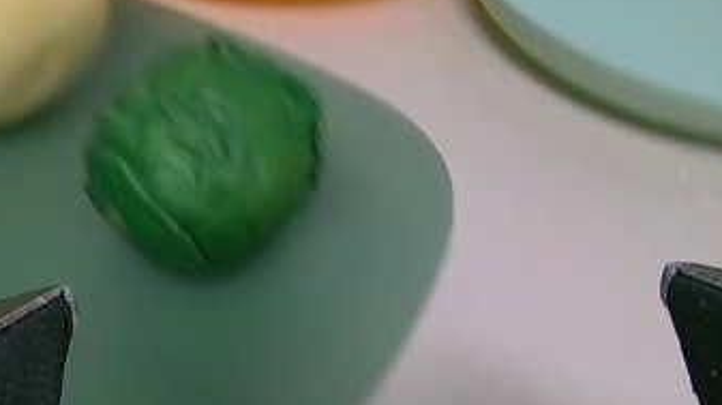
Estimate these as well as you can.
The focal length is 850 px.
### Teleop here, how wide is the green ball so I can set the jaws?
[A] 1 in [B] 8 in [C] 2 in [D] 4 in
[C] 2 in

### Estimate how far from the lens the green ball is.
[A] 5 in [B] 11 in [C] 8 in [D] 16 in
[C] 8 in

